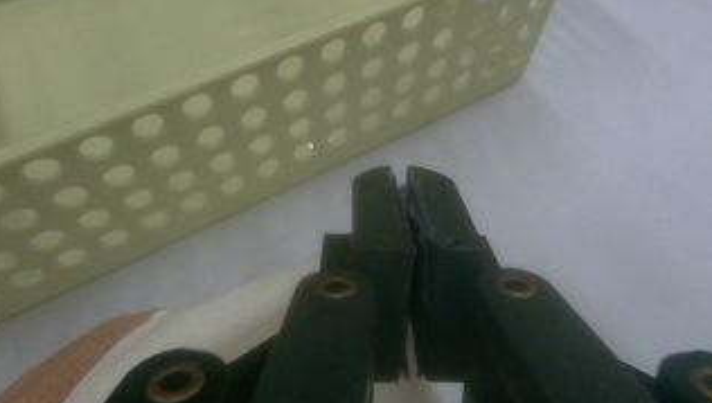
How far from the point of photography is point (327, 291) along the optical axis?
7.3 centimetres

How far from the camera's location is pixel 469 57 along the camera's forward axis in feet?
0.645

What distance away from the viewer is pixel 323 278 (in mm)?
73

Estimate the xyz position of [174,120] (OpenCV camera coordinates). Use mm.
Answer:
(-53, -24, 142)

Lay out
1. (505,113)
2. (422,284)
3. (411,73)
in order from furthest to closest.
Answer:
1. (505,113)
2. (411,73)
3. (422,284)

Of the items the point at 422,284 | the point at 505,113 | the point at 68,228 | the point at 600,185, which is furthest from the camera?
the point at 505,113

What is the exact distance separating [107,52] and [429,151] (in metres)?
0.175

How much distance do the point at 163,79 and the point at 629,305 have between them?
0.228m

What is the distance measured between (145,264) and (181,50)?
119 mm

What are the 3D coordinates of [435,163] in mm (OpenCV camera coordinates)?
(35, -17, 213)

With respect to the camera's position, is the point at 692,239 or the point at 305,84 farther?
the point at 692,239

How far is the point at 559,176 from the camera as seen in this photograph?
208 millimetres

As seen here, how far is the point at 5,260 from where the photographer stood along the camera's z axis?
0.506 ft

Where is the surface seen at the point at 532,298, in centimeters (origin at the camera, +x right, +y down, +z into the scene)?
(2.4, 1.3, 6.8)

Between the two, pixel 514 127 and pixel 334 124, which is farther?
pixel 514 127

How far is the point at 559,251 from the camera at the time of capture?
0.191 m

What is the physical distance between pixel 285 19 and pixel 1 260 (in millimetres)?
175

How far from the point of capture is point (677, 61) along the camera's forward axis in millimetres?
240

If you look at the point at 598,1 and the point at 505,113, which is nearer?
the point at 505,113

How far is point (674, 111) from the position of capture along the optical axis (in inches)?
8.84

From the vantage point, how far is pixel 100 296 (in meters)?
0.187

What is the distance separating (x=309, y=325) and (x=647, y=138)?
21.0 cm

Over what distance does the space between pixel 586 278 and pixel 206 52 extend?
0.205m
